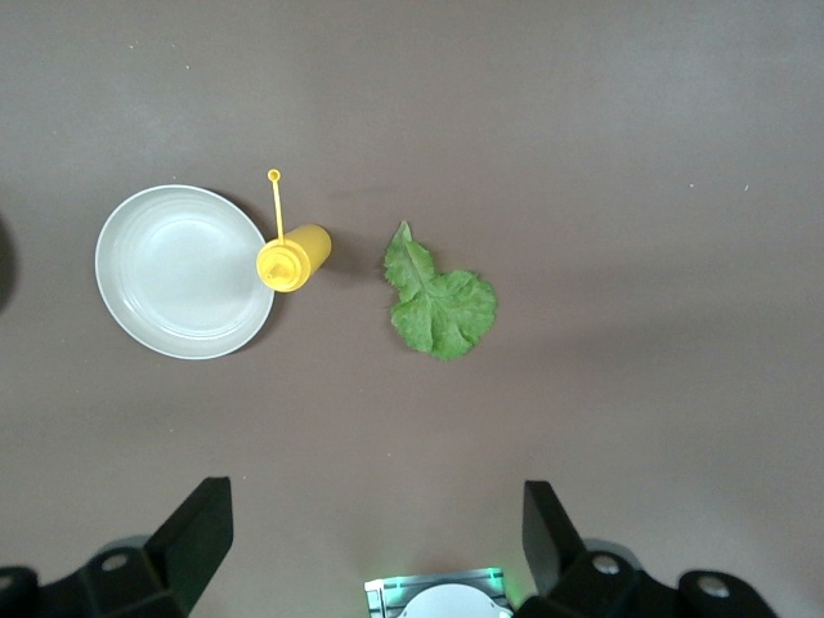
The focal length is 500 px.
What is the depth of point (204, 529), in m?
0.130
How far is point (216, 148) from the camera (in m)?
0.538
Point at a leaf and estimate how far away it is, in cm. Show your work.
Position in the image: (444, 312)
Opposite edges: (385, 267), (480, 338)
Size in the image = √((480 − 385)² + (338 − 267)²) = 119 px
Real size ≈ 14.1 cm
Depth = focal length × real size ÷ size in the image = 500 × 14.1 ÷ 119 = 59.2 cm
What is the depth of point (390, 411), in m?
0.626
